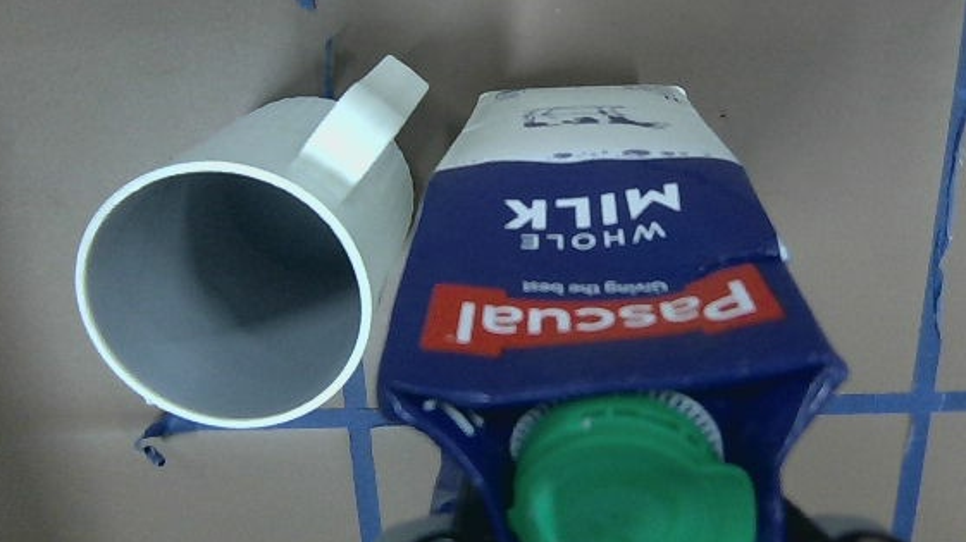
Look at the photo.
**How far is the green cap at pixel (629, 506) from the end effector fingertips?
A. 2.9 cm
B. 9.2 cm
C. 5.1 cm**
C. 5.1 cm

